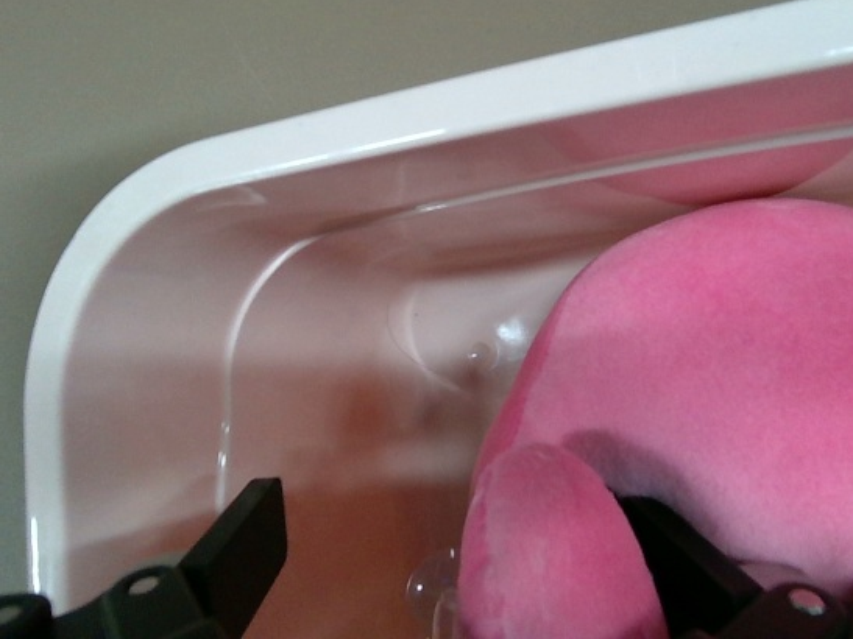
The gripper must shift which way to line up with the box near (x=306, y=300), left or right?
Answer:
left
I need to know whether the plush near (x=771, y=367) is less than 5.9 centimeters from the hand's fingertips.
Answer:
no
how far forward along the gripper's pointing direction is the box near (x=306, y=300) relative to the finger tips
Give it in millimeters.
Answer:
about 41 millimeters
